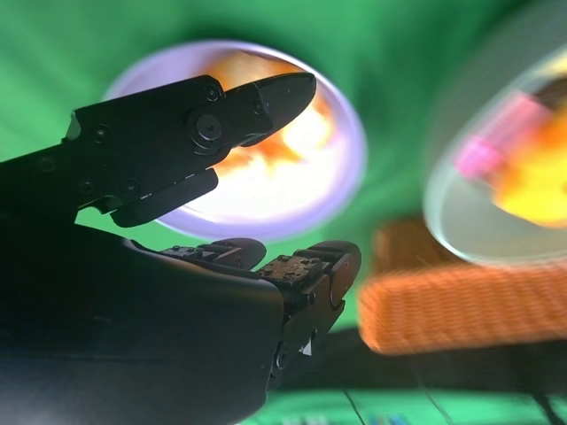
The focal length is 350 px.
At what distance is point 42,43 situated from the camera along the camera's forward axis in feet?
0.706

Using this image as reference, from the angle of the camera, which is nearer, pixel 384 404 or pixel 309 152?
pixel 309 152

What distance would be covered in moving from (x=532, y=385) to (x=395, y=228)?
0.634 m

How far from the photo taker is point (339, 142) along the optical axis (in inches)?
10.71

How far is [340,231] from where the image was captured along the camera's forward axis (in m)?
0.369

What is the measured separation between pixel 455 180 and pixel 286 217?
15.2 centimetres

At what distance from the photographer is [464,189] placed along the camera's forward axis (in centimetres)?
26.8

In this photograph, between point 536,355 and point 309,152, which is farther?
point 536,355

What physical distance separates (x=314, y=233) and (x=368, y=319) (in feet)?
0.339

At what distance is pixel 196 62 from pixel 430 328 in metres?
0.385

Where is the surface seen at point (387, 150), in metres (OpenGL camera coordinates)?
(0.083, 0.051, -0.286)

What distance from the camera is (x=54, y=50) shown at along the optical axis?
21.8 cm

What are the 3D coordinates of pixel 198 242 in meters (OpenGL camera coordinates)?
(-0.099, -0.034, -0.379)

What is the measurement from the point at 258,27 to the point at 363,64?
73 millimetres

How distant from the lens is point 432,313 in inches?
16.57

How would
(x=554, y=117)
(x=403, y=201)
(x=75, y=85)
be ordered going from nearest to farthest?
(x=554, y=117), (x=75, y=85), (x=403, y=201)

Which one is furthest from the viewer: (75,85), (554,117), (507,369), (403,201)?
(507,369)

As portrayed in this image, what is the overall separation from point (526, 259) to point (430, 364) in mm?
616

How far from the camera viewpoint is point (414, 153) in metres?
0.290

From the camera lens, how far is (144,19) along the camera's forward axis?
0.674 feet

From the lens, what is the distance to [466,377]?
74.7cm

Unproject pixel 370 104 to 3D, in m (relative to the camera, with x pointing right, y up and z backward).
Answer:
(0.061, 0.079, -0.253)

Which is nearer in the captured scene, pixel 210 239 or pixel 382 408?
pixel 210 239
